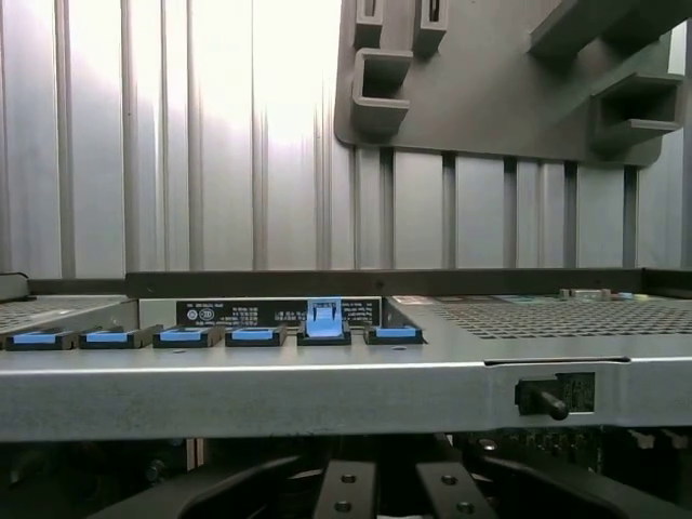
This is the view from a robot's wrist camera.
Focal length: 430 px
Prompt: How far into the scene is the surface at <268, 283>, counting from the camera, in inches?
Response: 10.0in

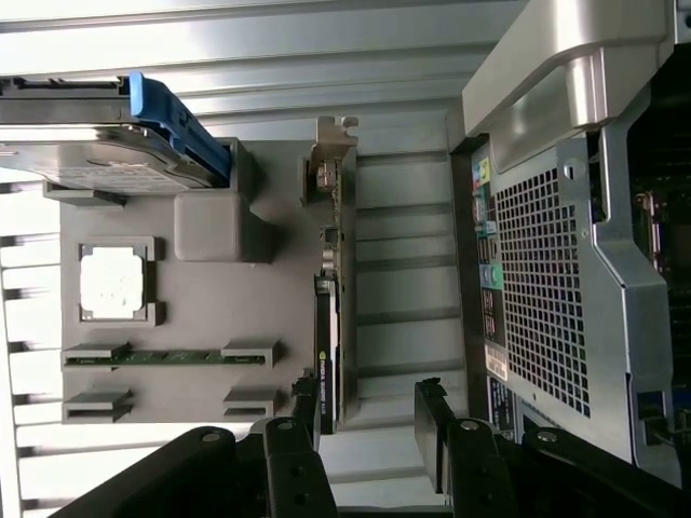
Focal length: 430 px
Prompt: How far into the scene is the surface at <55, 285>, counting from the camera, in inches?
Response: 12.5in

